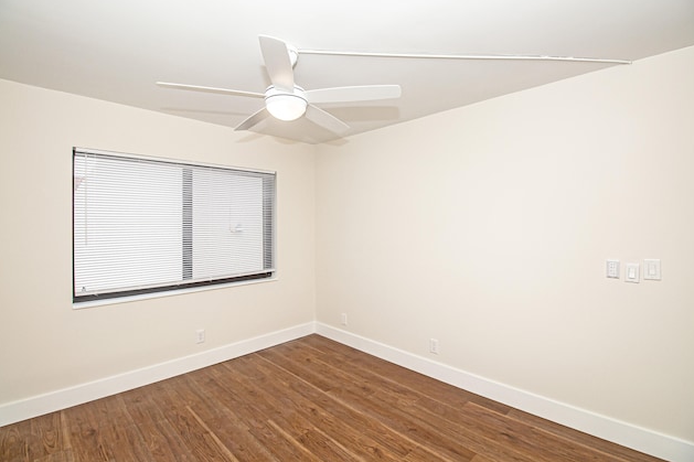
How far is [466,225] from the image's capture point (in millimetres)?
2977

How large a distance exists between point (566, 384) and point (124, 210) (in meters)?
3.89

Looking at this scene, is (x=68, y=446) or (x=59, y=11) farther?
(x=68, y=446)

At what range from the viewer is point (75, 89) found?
2.58 metres

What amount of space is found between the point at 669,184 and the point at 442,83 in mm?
1572

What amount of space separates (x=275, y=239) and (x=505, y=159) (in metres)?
2.66

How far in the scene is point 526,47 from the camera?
6.47ft

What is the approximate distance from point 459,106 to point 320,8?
1.79 m

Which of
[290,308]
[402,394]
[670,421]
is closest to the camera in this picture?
[670,421]

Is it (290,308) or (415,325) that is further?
(290,308)

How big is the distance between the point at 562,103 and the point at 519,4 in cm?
113

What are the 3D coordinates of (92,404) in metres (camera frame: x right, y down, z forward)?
(-2.11, 1.43, 2.72)

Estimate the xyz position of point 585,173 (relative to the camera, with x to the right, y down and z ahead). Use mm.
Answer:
(1687, -407, 2340)

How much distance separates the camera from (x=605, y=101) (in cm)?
226

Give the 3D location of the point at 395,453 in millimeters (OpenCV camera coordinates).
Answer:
(316, 1457, 2159)

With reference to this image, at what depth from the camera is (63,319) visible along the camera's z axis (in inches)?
105

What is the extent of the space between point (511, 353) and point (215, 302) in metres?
2.88

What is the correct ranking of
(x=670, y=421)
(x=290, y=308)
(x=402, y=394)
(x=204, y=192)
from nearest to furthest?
(x=670, y=421) → (x=402, y=394) → (x=204, y=192) → (x=290, y=308)

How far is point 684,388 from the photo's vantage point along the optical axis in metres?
2.03

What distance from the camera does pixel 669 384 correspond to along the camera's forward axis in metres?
2.08

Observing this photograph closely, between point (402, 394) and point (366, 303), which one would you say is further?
point (366, 303)

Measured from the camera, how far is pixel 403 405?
8.91ft

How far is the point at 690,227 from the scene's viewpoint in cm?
199
